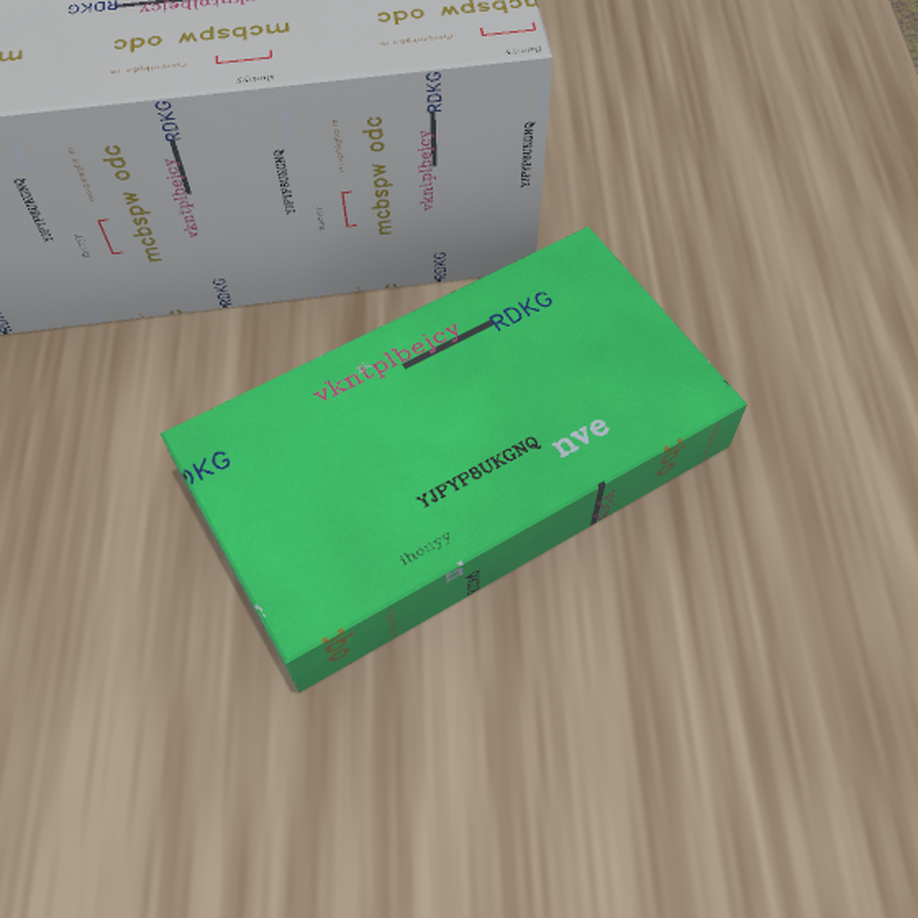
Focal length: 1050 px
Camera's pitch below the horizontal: 60 degrees
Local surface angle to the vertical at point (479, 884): 90 degrees
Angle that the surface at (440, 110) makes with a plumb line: 0 degrees
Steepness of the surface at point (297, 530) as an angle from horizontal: 0 degrees
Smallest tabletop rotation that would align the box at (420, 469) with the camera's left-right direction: 31 degrees
